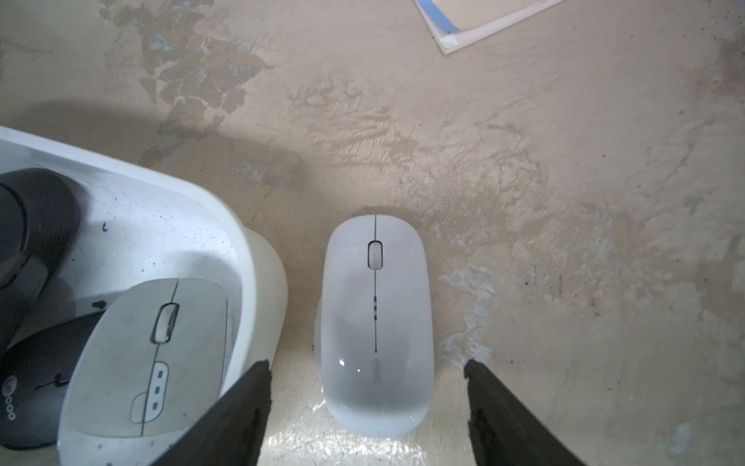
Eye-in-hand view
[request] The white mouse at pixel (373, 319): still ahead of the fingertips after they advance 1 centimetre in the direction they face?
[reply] yes
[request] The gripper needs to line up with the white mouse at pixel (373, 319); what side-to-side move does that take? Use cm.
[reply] right 0.2 centimetres
